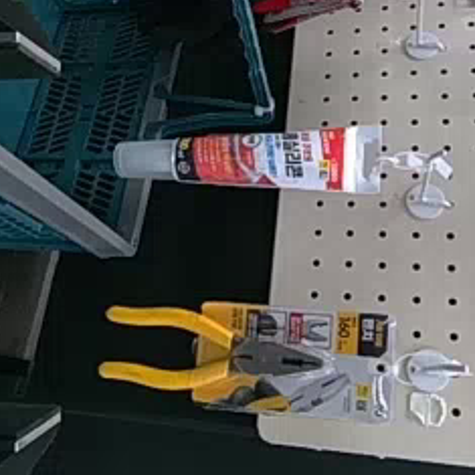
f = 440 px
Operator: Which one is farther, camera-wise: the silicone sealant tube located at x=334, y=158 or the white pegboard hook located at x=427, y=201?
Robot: white pegboard hook
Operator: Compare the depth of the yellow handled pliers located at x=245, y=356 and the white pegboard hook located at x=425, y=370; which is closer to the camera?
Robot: yellow handled pliers
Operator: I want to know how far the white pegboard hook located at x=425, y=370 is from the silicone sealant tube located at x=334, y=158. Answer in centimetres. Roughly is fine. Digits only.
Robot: 18
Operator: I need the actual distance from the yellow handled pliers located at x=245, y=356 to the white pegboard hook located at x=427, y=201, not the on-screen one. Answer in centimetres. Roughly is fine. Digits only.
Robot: 22
